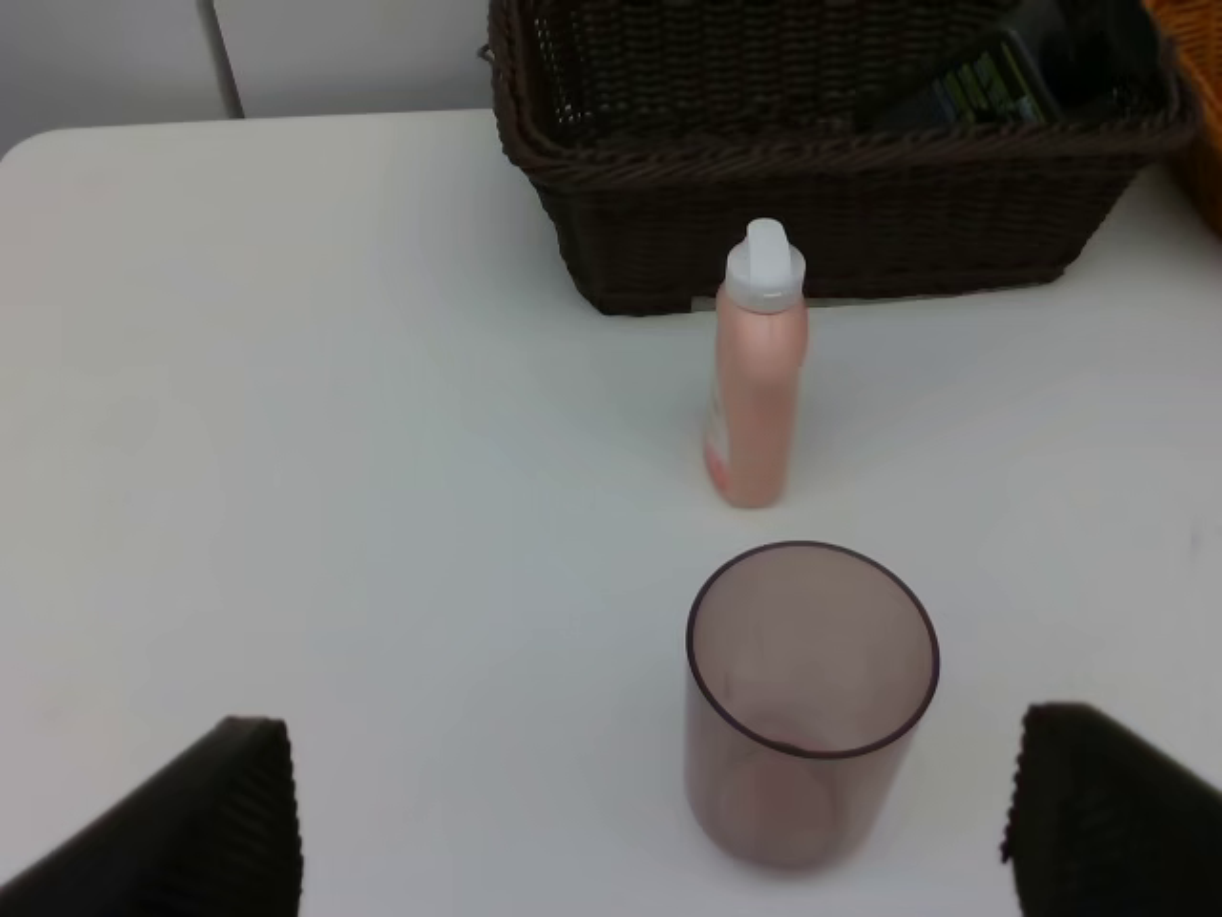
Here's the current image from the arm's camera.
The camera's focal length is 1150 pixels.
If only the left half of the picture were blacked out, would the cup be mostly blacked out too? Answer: No
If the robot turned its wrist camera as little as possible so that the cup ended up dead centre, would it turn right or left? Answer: Right
